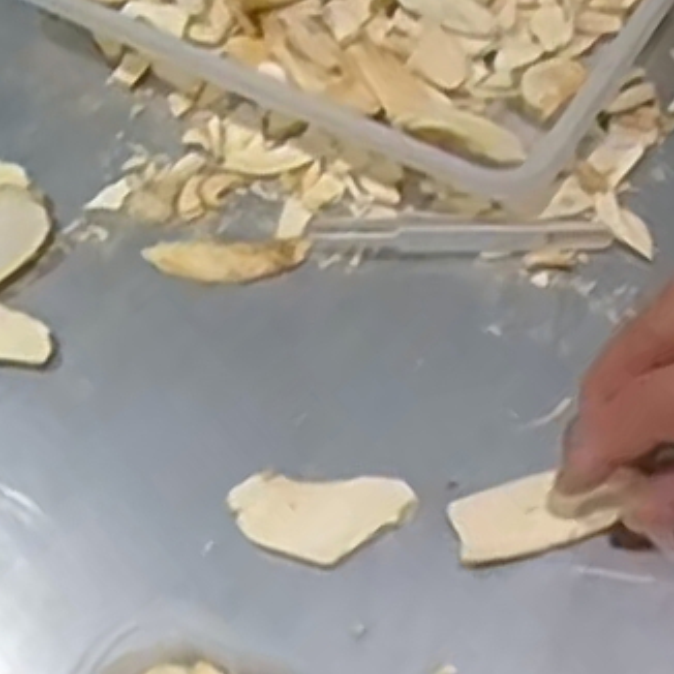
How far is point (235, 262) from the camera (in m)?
0.442
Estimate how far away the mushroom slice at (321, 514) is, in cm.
38.5
